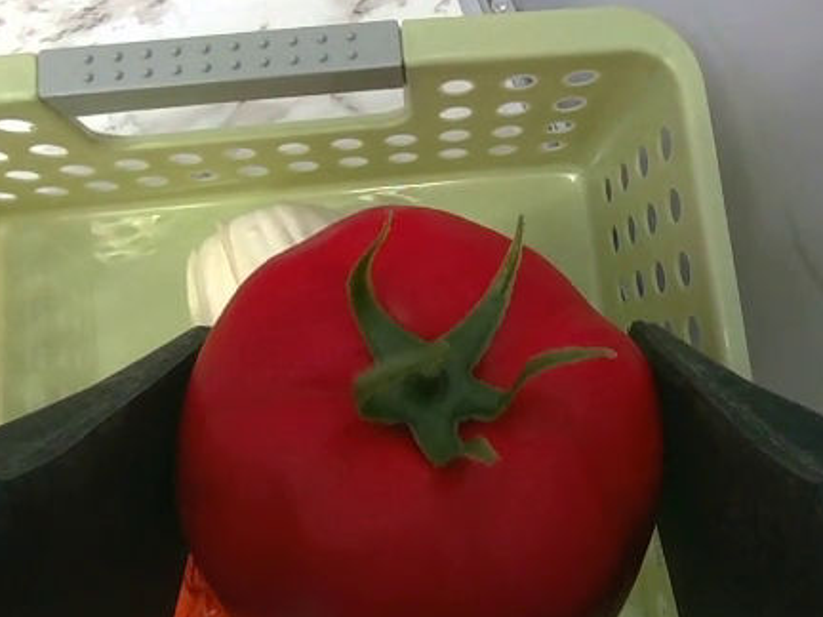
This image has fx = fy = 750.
What's the straight-line gap from fingertip to the red fake food located at 421,431, in millimetres? Tell me briefly.
Answer:
The separation between the fingertips and the red fake food located at 421,431 measures 51 mm.
